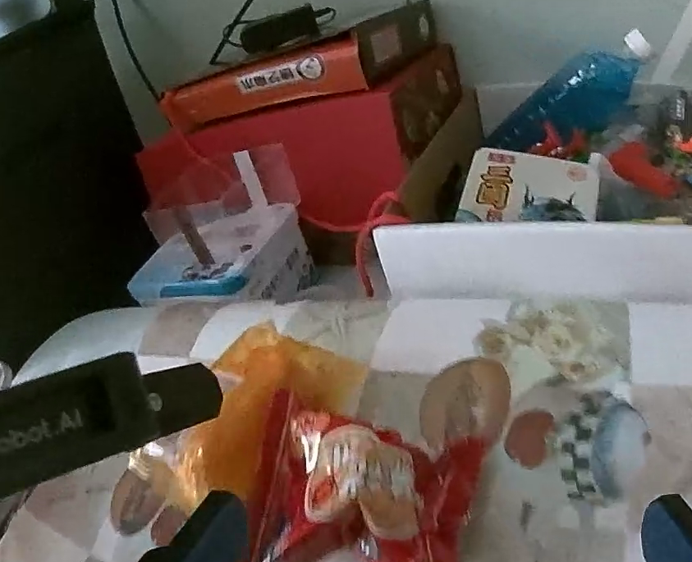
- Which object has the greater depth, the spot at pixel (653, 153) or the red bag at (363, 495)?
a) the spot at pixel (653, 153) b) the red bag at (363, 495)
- a) the spot at pixel (653, 153)
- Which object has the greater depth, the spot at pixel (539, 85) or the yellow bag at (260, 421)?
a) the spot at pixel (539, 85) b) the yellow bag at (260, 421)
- a) the spot at pixel (539, 85)
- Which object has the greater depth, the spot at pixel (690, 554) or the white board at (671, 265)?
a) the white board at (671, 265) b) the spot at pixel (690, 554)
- a) the white board at (671, 265)
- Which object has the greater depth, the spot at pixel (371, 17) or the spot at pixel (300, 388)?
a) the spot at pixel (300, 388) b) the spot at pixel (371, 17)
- b) the spot at pixel (371, 17)
